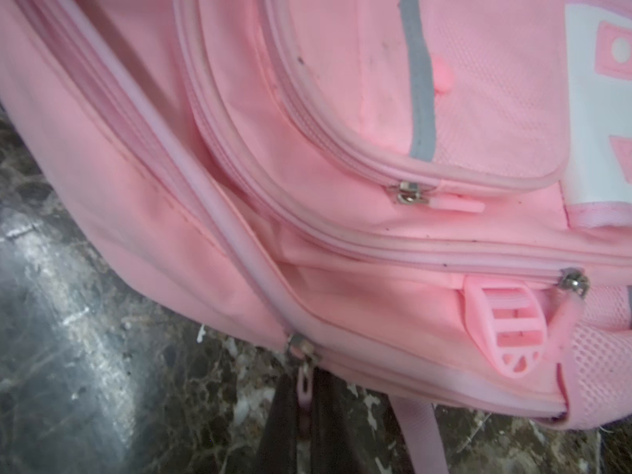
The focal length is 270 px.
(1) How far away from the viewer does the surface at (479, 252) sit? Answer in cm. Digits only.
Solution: 10.3
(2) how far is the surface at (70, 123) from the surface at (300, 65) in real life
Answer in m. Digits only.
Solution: 0.069
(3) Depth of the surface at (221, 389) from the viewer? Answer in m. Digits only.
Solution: 0.106
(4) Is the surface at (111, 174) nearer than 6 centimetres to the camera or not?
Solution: No.
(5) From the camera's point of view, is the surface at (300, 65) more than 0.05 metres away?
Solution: Yes.
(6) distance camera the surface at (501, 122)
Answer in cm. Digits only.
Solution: 11.5
